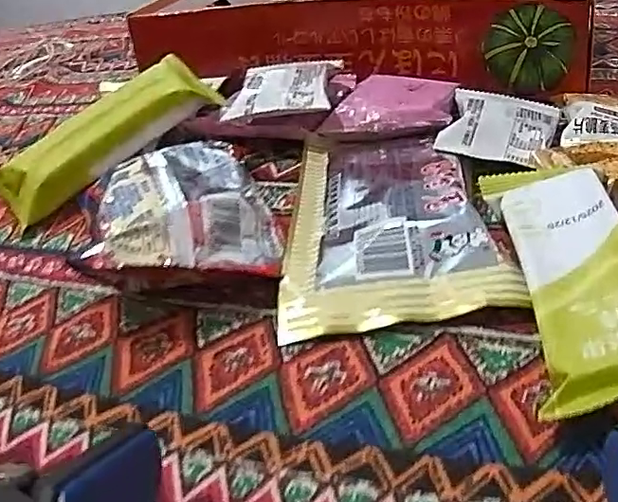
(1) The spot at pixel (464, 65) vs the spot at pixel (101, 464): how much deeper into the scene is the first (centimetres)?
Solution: About 32 cm.
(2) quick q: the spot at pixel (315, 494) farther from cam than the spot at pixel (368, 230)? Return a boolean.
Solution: False
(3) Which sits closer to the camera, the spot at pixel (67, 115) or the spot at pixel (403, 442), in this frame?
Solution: The spot at pixel (403, 442).
